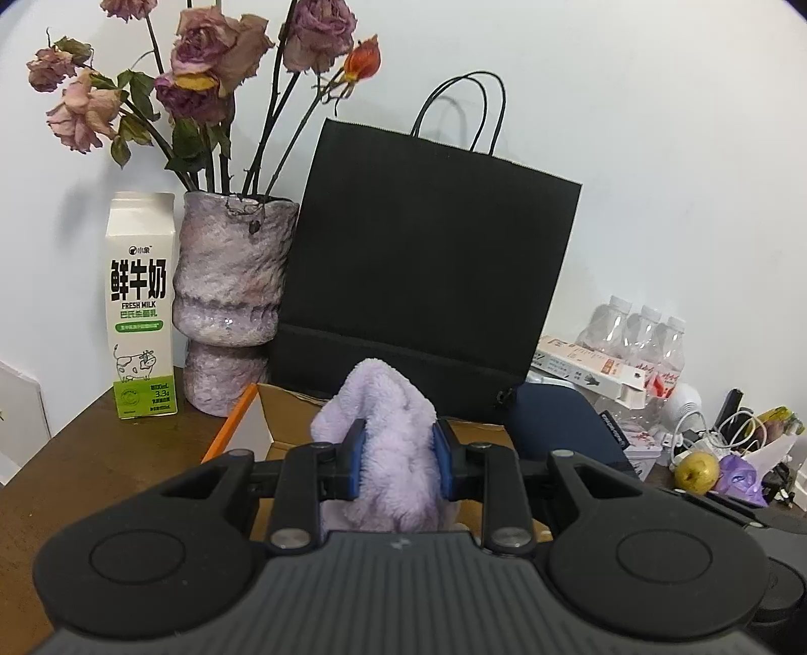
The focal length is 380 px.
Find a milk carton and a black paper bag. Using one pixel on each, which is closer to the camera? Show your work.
Milk carton: at (138, 253), depth ≈ 28.1 cm
Black paper bag: at (427, 253), depth ≈ 33.7 cm
Comparison: 28.1 < 33.7
Closer to the camera: milk carton
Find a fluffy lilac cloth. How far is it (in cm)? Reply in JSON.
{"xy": [399, 487], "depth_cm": 11.1}
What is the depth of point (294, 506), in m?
0.069
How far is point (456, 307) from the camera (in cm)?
35.1
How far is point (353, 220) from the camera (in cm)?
32.7
